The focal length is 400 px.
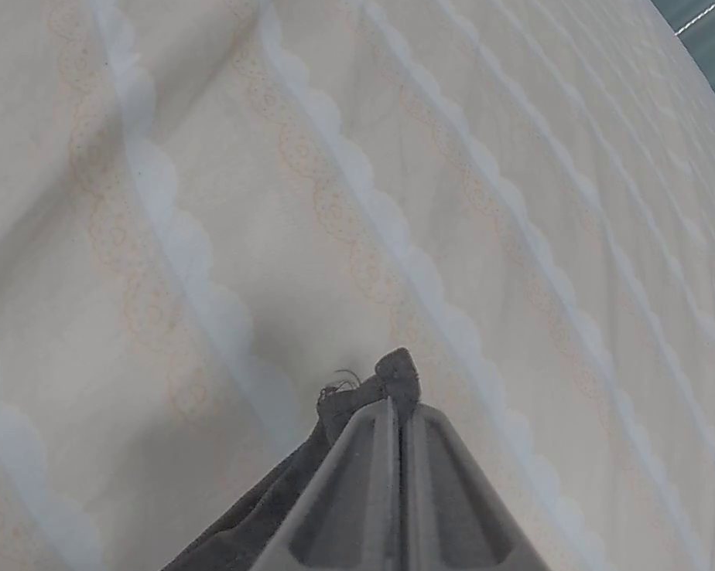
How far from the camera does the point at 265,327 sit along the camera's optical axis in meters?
0.139

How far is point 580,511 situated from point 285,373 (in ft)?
0.541

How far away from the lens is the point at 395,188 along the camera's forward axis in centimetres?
17.6

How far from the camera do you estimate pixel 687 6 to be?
0.757m

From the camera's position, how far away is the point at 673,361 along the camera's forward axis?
24.3cm

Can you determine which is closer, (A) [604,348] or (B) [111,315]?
(B) [111,315]

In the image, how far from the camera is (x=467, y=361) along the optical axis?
17.0 cm

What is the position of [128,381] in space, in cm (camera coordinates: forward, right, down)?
(11.8, -7.0, 3.1)

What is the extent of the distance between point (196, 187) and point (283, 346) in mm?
65

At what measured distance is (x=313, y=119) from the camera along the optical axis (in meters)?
0.166

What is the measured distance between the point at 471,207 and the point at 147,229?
145 millimetres

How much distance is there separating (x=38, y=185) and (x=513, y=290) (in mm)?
202

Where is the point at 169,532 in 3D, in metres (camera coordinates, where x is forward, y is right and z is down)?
(0.112, -0.058, 0.078)

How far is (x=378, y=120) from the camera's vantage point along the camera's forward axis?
181mm

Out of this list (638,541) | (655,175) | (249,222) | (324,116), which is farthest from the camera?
(655,175)

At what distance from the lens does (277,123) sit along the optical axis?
15.8 centimetres

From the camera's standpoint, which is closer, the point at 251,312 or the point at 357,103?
the point at 251,312

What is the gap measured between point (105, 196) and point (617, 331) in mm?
270

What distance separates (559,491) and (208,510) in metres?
0.155

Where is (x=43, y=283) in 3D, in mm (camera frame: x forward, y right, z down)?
(110, -98, 3)

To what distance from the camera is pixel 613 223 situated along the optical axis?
24.8 cm

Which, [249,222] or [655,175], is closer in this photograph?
[249,222]

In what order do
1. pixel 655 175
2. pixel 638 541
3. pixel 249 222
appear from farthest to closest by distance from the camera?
pixel 655 175, pixel 638 541, pixel 249 222
